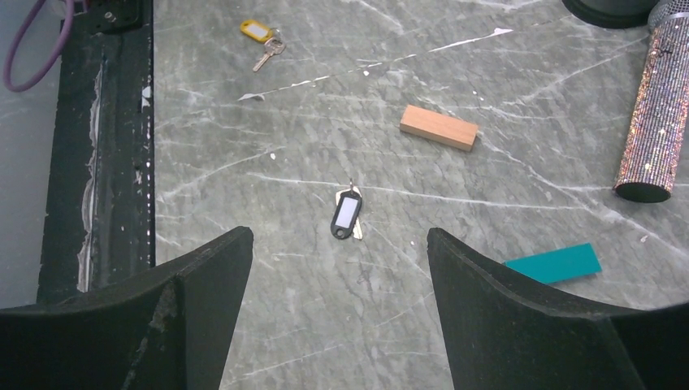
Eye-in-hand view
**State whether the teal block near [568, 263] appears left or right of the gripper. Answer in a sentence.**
To bring the tool in line with the teal block near [568, 263], nudge it right.

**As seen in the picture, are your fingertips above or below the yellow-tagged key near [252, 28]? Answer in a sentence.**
In the picture, the fingertips are below the yellow-tagged key near [252, 28].

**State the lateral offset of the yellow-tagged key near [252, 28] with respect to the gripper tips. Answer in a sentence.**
To be in line with the yellow-tagged key near [252, 28], the fingertips should slide 12.0 cm left.

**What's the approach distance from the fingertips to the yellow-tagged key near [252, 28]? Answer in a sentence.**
Looking down the gripper's axis, the fingertips are behind the yellow-tagged key near [252, 28] by 36.3 cm.

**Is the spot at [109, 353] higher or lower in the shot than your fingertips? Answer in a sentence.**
In the shot, the spot at [109, 353] appears lower than the fingertips.

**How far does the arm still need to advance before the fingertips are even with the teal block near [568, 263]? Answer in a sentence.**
Ignoring sideways offset, the teal block near [568, 263] is ahead of the fingertips along the approach axis by 6.5 cm.

